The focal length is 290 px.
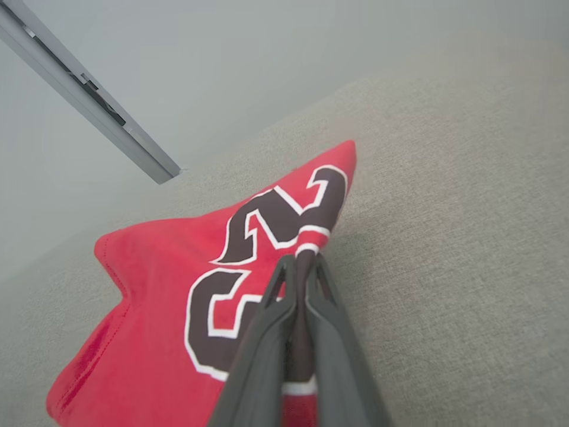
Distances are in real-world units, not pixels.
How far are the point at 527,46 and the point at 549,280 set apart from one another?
238 millimetres

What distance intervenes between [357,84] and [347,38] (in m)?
0.284

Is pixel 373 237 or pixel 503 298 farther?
pixel 373 237

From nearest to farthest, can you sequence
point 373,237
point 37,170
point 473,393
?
point 473,393
point 373,237
point 37,170

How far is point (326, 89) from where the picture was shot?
617 millimetres

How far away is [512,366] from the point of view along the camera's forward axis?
0.358ft

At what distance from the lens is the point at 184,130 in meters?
0.664

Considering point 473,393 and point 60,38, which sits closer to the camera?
point 473,393

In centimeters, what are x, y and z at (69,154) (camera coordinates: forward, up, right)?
(67.1, 13.0, -47.7)

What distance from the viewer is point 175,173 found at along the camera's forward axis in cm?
72.8

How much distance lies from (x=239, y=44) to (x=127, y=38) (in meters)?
0.199

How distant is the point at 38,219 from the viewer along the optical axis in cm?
77.4

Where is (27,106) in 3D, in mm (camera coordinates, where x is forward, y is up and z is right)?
(602, 212, -509)

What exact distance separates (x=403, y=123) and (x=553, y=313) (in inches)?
6.94

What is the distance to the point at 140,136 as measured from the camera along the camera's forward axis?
66.8cm

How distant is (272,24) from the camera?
546 mm

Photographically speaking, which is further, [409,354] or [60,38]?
[60,38]

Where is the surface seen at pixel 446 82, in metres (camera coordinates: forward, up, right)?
(0.261, 0.116, 0.143)

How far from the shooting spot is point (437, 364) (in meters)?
0.120

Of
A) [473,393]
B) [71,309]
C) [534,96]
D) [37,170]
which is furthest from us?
[37,170]

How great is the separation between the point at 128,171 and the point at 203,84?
0.275 m

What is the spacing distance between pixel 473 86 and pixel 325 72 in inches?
15.90

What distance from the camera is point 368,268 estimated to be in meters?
0.168
